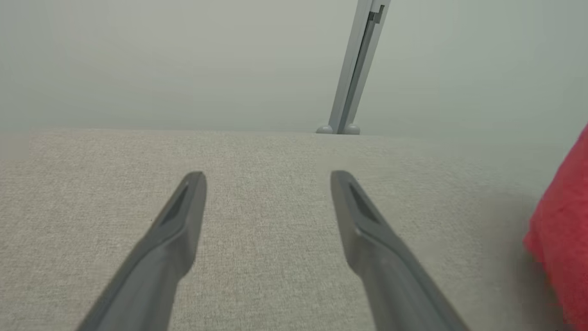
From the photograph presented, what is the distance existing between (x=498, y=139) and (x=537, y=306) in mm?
790

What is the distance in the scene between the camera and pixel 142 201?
249 millimetres

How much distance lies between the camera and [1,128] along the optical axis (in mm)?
570

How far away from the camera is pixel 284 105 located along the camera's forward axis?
68.9 cm

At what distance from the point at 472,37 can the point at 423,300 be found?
798 mm

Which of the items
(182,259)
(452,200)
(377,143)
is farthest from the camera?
(377,143)

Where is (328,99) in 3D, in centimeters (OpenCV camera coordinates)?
(7.8, -14.6, 70.7)

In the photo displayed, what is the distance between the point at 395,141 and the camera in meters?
0.437

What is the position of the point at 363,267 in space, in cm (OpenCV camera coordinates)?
(1.7, 2.5, 8.1)

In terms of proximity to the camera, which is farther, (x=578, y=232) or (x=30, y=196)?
(x=30, y=196)

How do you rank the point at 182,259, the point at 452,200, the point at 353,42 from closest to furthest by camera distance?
1. the point at 182,259
2. the point at 452,200
3. the point at 353,42

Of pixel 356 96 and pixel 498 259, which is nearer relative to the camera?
pixel 498 259

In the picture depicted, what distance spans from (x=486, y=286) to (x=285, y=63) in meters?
0.523

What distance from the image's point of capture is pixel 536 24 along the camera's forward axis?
711 mm

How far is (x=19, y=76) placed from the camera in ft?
1.741

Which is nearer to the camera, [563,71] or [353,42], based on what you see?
[353,42]

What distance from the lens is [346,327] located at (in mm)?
188

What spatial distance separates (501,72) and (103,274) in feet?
2.925

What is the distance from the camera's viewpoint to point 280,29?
59.6 cm

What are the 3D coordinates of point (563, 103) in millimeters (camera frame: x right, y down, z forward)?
(723, -166, 860)

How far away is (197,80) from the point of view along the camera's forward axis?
0.613m

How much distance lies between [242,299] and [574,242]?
0.690 ft

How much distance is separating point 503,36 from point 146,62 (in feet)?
2.515
